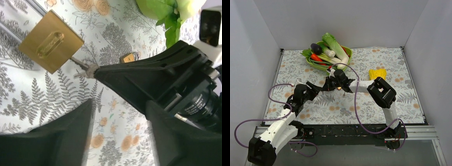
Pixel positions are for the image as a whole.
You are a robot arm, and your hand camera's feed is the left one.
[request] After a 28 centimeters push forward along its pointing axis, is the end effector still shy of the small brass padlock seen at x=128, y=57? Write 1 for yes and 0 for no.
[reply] 0
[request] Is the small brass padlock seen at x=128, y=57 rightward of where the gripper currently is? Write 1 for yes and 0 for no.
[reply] 1
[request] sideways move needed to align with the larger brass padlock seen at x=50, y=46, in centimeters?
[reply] For the larger brass padlock seen at x=50, y=46: 7.2 centimeters left.
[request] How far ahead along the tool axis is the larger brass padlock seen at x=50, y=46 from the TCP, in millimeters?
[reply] Close to 48 millimeters.
